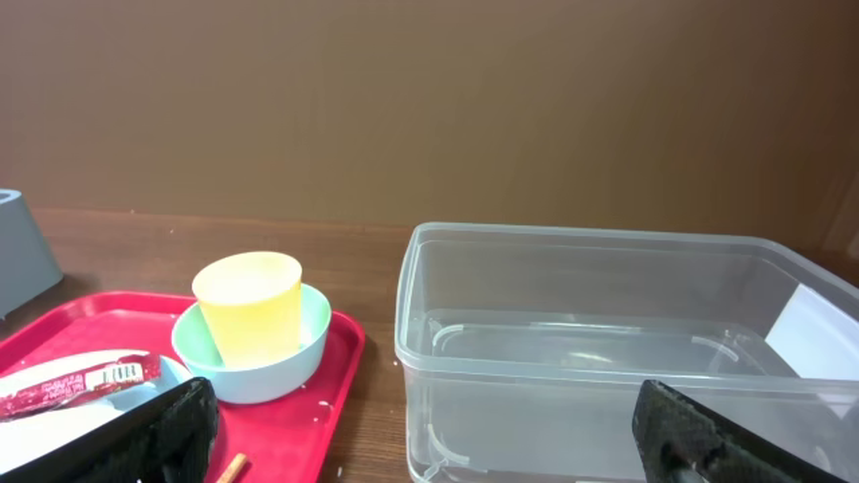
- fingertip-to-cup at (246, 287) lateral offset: left: 13 centimetres
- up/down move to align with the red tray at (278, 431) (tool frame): down: 17 centimetres
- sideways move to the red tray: left: 10 centimetres
